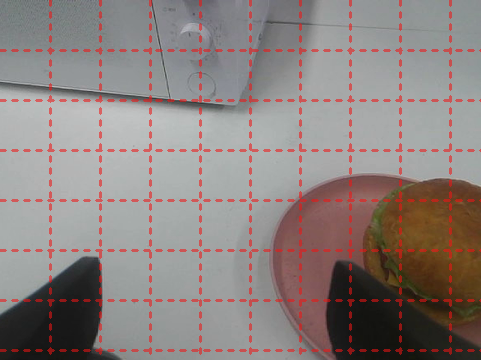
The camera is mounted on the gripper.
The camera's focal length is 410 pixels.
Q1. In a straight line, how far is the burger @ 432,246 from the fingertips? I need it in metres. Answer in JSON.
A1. {"value_m": 0.216}

